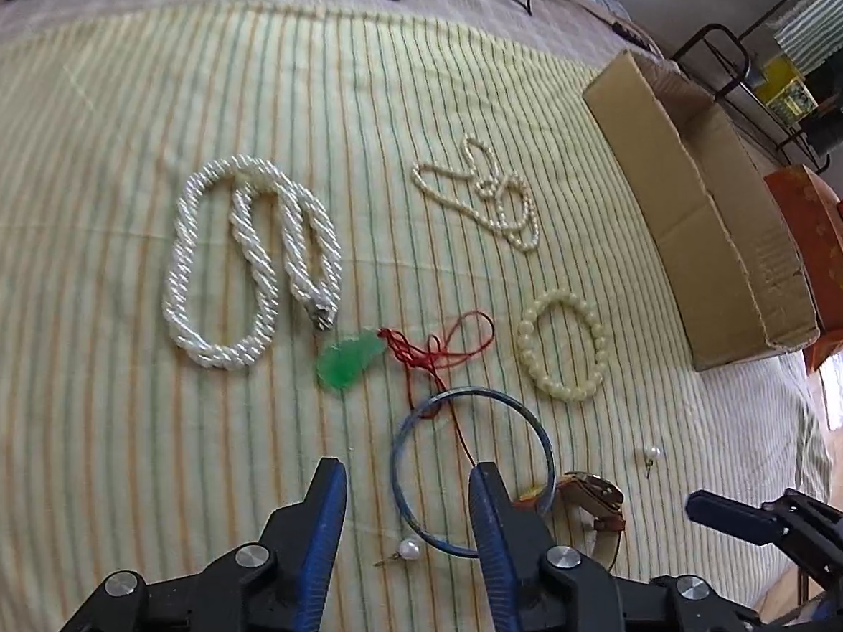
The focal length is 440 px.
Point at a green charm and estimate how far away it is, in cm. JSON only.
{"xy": [340, 366], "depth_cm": 17.1}
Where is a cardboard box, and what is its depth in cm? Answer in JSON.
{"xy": [731, 259], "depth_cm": 21.3}
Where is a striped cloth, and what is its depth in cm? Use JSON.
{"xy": [53, 489], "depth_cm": 11.9}
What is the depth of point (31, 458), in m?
0.117
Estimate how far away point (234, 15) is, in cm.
20.5
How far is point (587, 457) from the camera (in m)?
0.205
